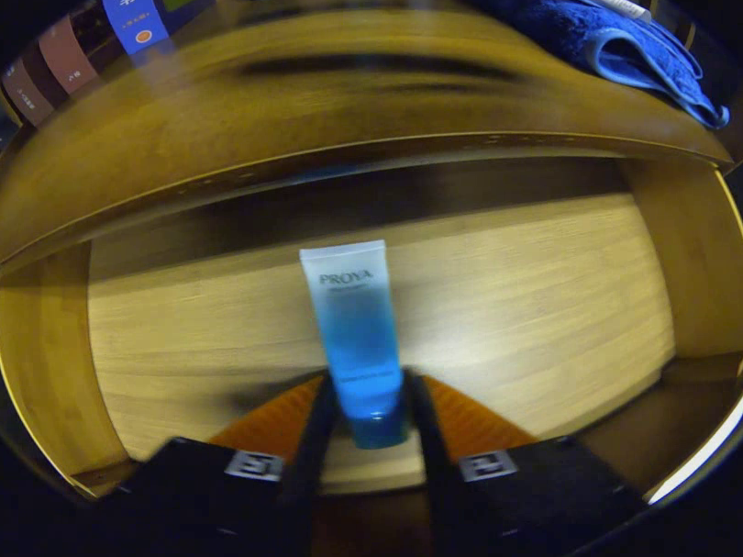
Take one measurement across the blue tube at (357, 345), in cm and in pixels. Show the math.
Actual size ≈ 3.1 cm
Opposite edges: (325, 350), (396, 341)
Size in the image = sqrt((396 - 325)^2 + (350 - 341)^2) = 72 px
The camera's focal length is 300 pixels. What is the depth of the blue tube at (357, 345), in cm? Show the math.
Distance from the camera = focal length * actual size / size in the image = 300 * 3.1 / 72 = 12.9 cm
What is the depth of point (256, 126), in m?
0.066
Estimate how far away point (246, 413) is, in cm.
15.0
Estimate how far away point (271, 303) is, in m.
0.166
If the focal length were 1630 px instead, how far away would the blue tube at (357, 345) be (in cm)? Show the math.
Distance from the camera = focal length * actual size / size in the image = 1630 * 3.1 / 72 = 70.2 cm
